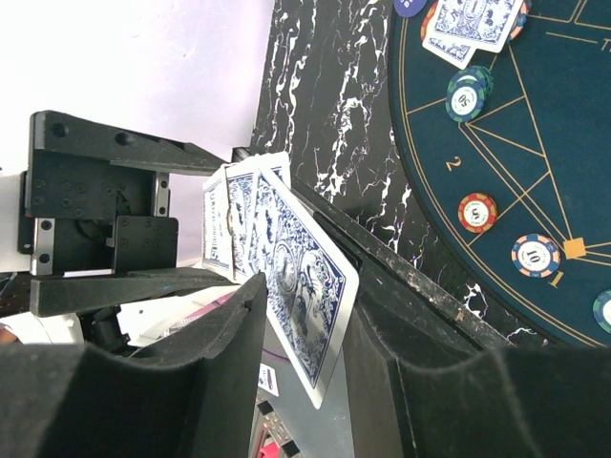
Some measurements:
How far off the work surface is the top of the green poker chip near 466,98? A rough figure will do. Its top is 0.02 m up.
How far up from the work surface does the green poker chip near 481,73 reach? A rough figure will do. I'd say 0.02 m.
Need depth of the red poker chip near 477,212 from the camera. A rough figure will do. That's 0.38 m.
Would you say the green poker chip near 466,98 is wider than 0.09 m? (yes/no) No.
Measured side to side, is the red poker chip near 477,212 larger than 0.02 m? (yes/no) Yes.
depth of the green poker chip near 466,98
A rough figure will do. About 0.36 m.
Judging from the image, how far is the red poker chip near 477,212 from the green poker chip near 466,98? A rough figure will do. Straight line: 0.11 m.
